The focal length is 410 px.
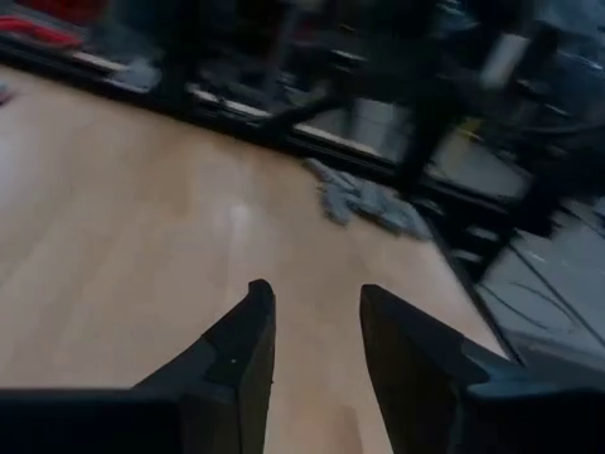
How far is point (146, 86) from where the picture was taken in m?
0.529

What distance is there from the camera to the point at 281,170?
0.514 m

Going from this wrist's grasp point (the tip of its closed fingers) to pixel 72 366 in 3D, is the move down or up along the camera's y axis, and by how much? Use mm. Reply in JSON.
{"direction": "down", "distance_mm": 50}

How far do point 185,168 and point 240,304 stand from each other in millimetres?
362

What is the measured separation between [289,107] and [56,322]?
430mm

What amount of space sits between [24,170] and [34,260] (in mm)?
115

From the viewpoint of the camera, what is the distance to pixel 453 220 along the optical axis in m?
0.647

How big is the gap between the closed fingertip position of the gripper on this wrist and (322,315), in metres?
0.202

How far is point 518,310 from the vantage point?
2.076 m

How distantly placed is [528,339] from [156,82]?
76.24 inches

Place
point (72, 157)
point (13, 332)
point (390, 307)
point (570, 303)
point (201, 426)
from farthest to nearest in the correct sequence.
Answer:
point (570, 303)
point (72, 157)
point (13, 332)
point (390, 307)
point (201, 426)

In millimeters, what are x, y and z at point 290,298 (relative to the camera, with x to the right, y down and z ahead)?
(-9, 54, 309)

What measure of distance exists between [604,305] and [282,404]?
2971mm

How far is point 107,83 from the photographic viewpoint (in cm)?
50.6

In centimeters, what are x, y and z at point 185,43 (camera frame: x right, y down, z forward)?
(-14.5, -22.8, 49.9)

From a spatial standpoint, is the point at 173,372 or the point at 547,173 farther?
the point at 547,173

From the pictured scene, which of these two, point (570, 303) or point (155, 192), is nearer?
point (155, 192)

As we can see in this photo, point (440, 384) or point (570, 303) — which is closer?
point (440, 384)

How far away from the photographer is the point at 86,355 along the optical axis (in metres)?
0.205

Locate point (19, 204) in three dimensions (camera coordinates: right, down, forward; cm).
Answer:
(-20.4, -1.6, 28.0)

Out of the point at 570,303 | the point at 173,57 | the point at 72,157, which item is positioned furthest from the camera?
the point at 570,303

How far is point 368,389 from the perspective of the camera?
26.2 cm

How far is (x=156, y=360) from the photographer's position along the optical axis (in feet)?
0.720

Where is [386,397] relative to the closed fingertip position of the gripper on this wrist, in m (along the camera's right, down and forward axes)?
(0.014, 0.016, -0.023)

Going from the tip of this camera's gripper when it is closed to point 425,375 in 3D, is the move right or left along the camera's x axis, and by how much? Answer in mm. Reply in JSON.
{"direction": "right", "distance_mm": 17}

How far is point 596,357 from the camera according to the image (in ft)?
6.462

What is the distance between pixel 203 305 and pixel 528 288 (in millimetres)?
2499
